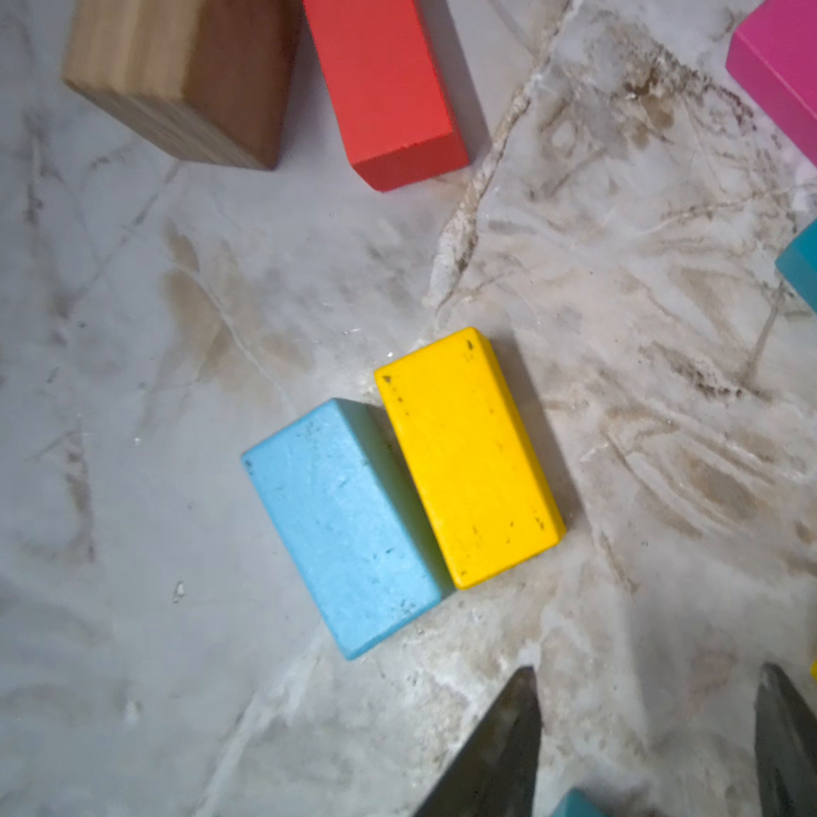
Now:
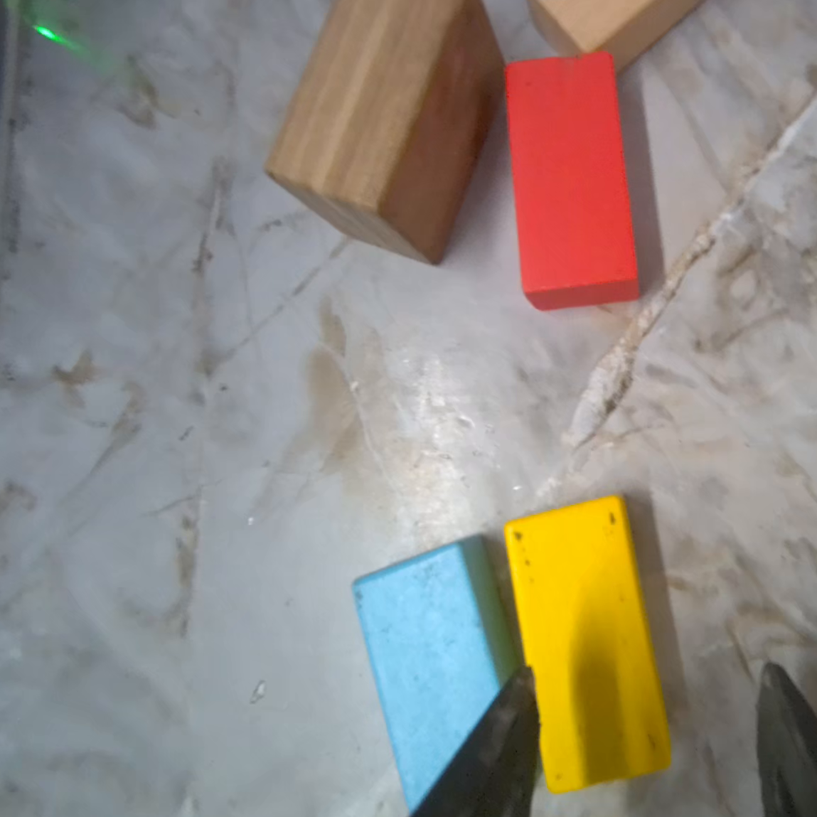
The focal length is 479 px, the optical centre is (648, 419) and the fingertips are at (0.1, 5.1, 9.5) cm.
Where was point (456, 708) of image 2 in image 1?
[359, 539]
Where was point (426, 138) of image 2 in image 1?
[221, 29]
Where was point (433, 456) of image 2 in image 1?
[304, 343]
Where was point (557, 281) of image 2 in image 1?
[380, 149]
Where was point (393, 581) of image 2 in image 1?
[279, 444]
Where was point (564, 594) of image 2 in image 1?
[438, 419]
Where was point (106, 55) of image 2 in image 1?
out of view
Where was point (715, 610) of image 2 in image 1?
[588, 419]
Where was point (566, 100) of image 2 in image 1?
out of view
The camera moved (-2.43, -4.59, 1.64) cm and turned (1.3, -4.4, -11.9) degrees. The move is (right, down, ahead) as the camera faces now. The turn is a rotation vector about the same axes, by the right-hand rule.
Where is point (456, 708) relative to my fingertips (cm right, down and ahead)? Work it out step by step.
In image 1: (359, 539)
Lens distortion: small
Corrected for the turn = (359, 539) rotated by (-1.3, 4.4, 11.9) degrees = (387, 489)
Disparity in y = 489 - 708 = -219 px
Pixels from centre = 489 - 419 = 70 px
Depth = (focal length × move down - pixels from centre × move ahead) / disparity = (479 × (-4.59) - 70 × 1.64) / (-219) = (-2198.61 - 114.8) / (-219) = -2313.41 / (-219) = 10.6 cm
Right of the camera ≈ -4.2 cm
Down from the camera ≈ 6.0 cm
Offset = (right, down, depth) - fingertips = (-4.2, 6.0, 10.6) - (0.1, 5.1, 9.5) = (-4.3, 0.9, 1.1) cm
Is that point where the fingertips would close? maybe
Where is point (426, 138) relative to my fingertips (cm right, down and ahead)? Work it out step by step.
In image 1: (221, 29)
Lens distortion: small
Corrected for the turn = (221, 29) rotated by (-1.3, 4.4, 11.9) degrees = (369, -2)
Disparity in y = -2 - 138 = -140 px
Pixels from centre = -2 - 419 = -421 px
Depth = (focal length × move down - pixels from centre × move ahead) / disparity = (479 × (-4.59) - (-421) × 1.64) / (-140) = (-2198.61 - (-690.44)) / (-140) = -1508.17 / (-140) = 10.8 cm
Right of the camera ≈ -5.0 cm
Down from the camera ≈ -5.9 cm
Offset = (right, down, depth) - fingertips = (-5.0, -5.9, 10.8) - (0.1, 5.1, 9.5) = (-5.1, -11.0, 1.3) cm
Is that point where the fingertips would close? no
